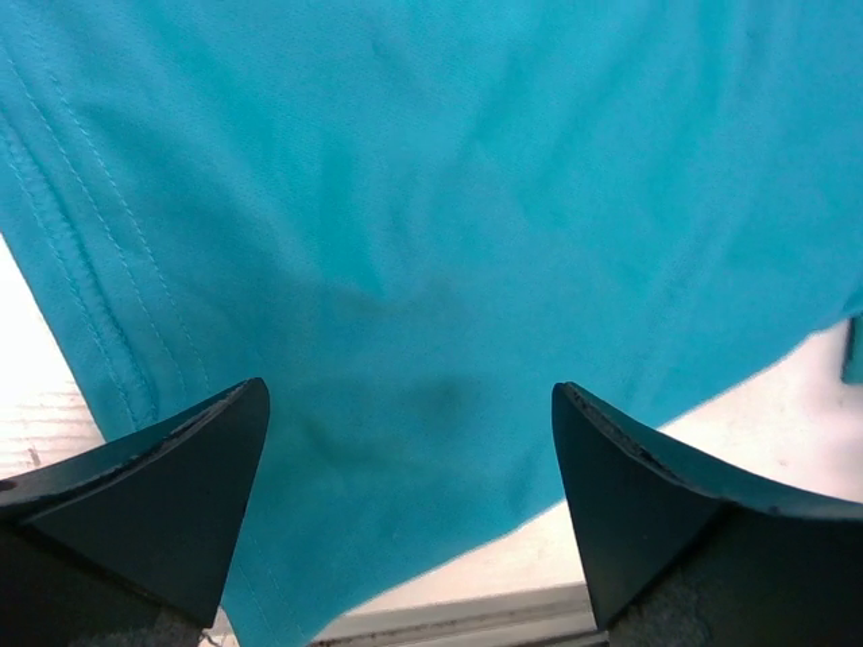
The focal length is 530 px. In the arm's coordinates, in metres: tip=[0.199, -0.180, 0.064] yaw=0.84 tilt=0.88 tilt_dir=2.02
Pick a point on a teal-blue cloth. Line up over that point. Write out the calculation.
Teal-blue cloth: at (411, 212)
Where the gripper would land: (365, 367)
Offset right in the picture ~ 0.016 m
Offset up in the picture ~ 0.055 m
Picture right, in the arm's axes = (cos(yaw), sin(yaw)) = (cos(0.84), sin(0.84)) = (0.667, 0.745)
Picture up, in the arm's axes = (-sin(yaw), cos(yaw)) = (-0.745, 0.667)
Move = offset right * picture right + offset up * picture up = 0.016 * (0.667, 0.745) + 0.055 * (-0.745, 0.667) = (-0.030, 0.049) m
New position = tip + move = (0.199, -0.180) + (-0.030, 0.049) = (0.169, -0.131) m
Length of the move = sqrt((-0.030)**2 + 0.049**2) = 0.057 m
Lined up to begin with (within 0.02 m)? 0.057 >= 0.02, so no
